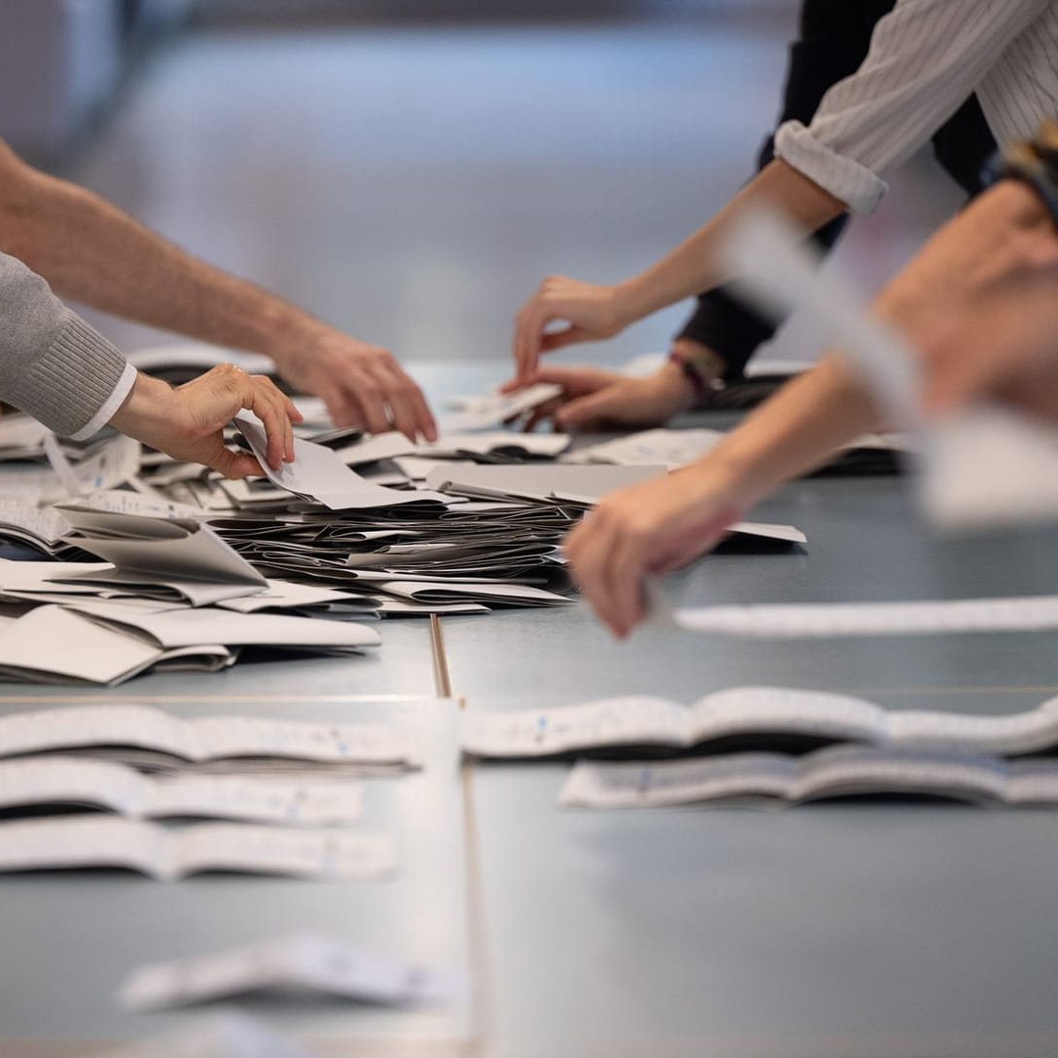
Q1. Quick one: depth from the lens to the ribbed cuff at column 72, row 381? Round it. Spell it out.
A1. One hundred eighty-four centimetres

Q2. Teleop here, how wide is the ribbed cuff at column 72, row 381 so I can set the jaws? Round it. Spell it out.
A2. Eight centimetres

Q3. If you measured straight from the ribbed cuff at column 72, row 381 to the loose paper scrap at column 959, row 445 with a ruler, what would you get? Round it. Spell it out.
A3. Seventy-five centimetres

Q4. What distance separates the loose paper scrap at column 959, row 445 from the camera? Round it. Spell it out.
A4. One hundred twenty-eight centimetres

